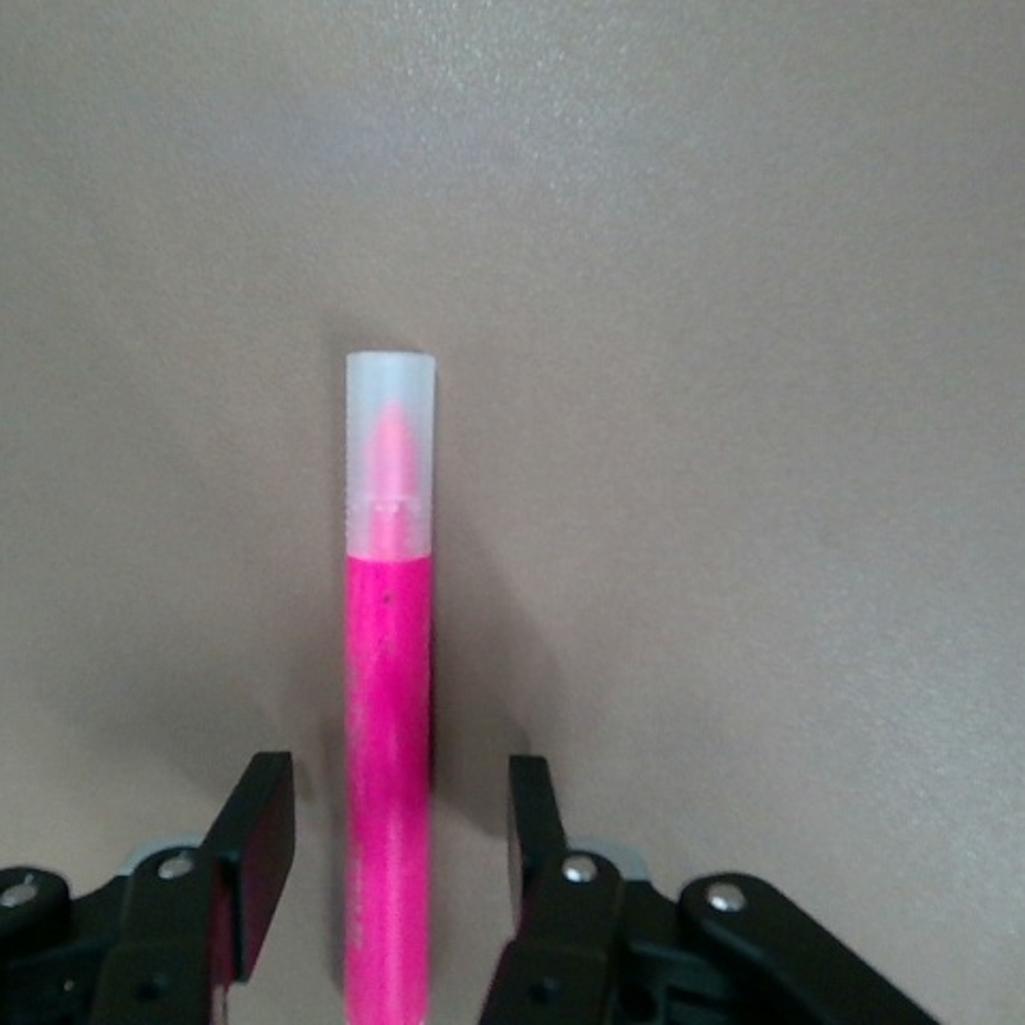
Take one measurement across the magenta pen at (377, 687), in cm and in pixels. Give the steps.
Real size ~ 1.5 cm
Opposite edges: (344, 687), (430, 688)
Apparent size = sqrt((430 - 344)**2 + (688 - 687)**2) = 86 px
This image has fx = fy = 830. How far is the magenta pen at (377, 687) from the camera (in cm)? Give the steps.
Depth = focal length * real size / apparent size = 830 * 1.5 / 86 = 14.5 cm
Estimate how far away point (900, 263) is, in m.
0.14
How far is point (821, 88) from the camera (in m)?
0.14
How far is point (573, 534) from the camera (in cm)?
15.3
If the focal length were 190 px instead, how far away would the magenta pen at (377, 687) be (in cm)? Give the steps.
Depth = focal length * real size / apparent size = 190 * 1.5 / 86 = 3.3 cm
